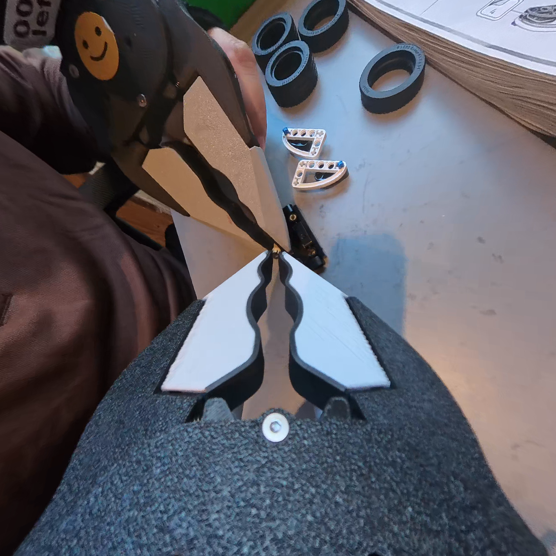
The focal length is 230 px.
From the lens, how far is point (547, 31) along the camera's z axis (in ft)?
0.39

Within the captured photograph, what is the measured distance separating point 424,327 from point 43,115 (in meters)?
0.45

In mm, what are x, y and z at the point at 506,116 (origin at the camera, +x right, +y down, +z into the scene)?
(140, -99, 144)

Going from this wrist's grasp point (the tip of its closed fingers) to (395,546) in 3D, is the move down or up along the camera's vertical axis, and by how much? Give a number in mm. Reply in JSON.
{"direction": "down", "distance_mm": 57}

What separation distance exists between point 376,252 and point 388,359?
4.22 inches

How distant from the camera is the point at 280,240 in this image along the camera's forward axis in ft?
0.49

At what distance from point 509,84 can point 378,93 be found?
72 millimetres

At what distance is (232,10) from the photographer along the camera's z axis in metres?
0.26

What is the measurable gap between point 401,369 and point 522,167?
0.15 meters

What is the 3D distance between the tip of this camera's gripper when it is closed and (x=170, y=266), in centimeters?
23.7

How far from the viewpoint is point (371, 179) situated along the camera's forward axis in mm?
174

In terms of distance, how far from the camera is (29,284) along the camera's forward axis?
0.660ft

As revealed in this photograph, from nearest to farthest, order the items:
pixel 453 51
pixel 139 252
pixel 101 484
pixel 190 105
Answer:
pixel 101 484 < pixel 190 105 < pixel 453 51 < pixel 139 252

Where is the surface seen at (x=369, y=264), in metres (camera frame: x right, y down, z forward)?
(0.064, -0.009, 0.164)

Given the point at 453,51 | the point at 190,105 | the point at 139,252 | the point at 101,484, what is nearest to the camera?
the point at 101,484

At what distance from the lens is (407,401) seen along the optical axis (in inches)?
2.39

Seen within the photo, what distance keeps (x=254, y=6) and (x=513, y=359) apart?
0.41 metres

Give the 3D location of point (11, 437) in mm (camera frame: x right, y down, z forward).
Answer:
(-187, 111, 163)

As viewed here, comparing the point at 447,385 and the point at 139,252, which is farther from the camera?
the point at 139,252

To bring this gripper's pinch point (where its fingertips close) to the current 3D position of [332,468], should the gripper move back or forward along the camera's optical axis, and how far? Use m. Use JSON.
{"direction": "back", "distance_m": 0.107}

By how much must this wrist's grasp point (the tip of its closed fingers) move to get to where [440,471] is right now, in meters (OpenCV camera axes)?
(0.032, 0.052, -0.107)

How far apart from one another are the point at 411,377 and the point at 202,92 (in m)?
0.15

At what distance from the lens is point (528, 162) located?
13.5 cm

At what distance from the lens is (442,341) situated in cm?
13.9

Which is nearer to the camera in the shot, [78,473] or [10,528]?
[78,473]

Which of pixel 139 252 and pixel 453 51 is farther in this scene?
pixel 139 252

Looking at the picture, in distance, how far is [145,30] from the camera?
11.0cm
